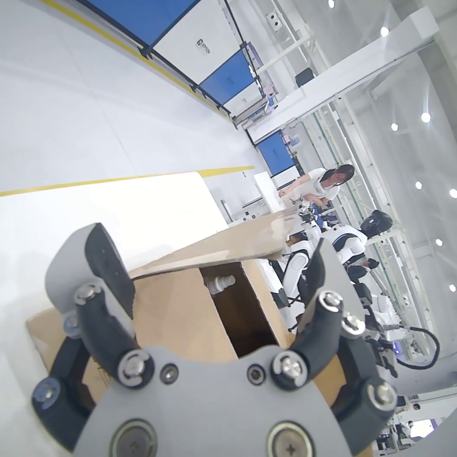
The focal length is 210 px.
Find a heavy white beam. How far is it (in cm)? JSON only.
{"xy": [360, 69], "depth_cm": 377.7}
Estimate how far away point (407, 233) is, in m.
5.156
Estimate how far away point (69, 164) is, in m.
1.047
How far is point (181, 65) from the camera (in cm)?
292.3
